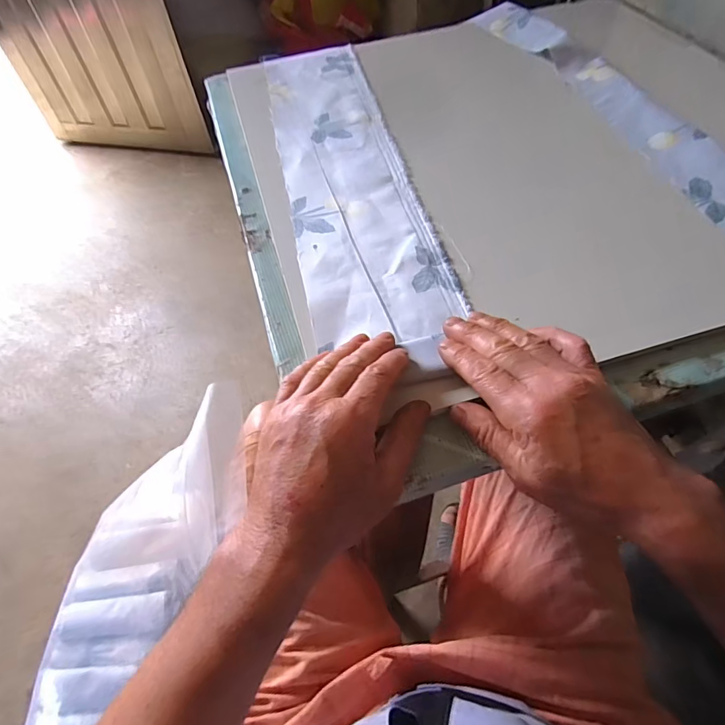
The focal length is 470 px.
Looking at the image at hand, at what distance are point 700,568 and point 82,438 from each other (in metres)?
1.119

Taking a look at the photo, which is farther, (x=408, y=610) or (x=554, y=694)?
(x=408, y=610)

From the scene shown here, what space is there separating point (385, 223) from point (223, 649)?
355mm

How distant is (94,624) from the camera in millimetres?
542

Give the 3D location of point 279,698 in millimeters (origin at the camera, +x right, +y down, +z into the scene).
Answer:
(-67, 270, 381)

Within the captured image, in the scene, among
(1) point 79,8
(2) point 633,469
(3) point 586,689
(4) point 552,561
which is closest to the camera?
(2) point 633,469

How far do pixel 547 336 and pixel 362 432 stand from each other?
157 millimetres

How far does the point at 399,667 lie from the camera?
39.7cm

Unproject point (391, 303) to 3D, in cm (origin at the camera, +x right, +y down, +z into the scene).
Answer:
(2.3, -4.8, 38.5)

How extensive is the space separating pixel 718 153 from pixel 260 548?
54.2 cm

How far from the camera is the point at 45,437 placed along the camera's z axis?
1.028m

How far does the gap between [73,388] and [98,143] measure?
1133 millimetres

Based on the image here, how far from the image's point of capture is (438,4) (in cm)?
155.6

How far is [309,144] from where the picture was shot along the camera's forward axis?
53.2 cm

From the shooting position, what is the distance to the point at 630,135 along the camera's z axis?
1.675 ft

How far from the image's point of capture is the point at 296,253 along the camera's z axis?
427 mm

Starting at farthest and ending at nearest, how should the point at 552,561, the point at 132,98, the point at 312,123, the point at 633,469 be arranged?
the point at 132,98 > the point at 312,123 > the point at 552,561 > the point at 633,469

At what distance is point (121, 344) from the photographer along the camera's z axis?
1.195 m

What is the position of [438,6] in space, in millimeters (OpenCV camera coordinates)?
(249, -1171, 1559)

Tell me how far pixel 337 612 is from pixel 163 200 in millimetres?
1501

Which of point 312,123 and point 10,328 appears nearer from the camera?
point 312,123

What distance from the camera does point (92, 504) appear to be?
95.0 centimetres

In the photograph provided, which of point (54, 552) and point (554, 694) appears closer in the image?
point (554, 694)
